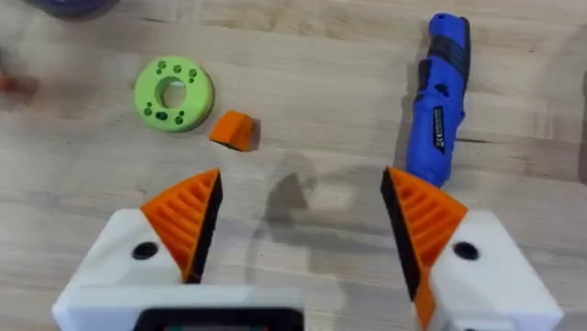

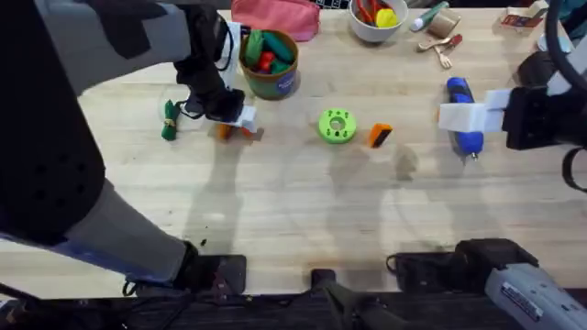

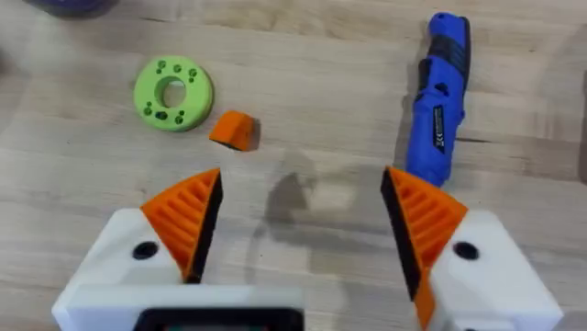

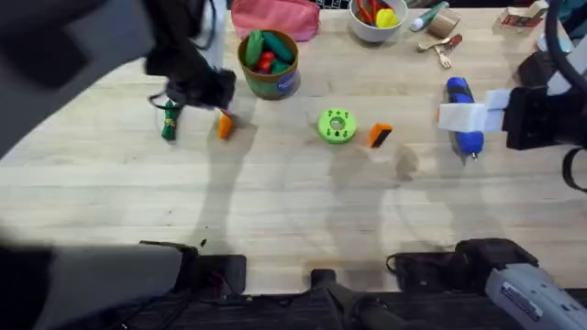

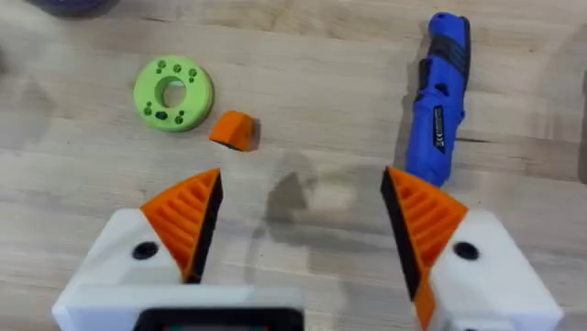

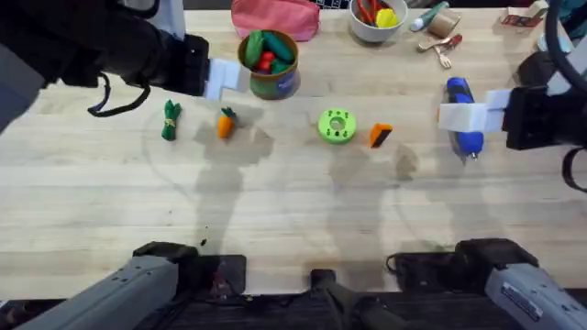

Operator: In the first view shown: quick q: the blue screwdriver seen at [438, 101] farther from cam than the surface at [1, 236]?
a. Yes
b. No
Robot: b
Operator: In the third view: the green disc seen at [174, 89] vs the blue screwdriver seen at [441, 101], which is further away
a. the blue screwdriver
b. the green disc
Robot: b
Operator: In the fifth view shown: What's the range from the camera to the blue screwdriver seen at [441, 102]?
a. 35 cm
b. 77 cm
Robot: a
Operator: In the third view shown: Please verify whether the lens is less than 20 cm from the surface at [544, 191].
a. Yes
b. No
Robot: b
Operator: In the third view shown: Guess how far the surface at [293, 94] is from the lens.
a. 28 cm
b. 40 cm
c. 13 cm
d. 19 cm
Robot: b
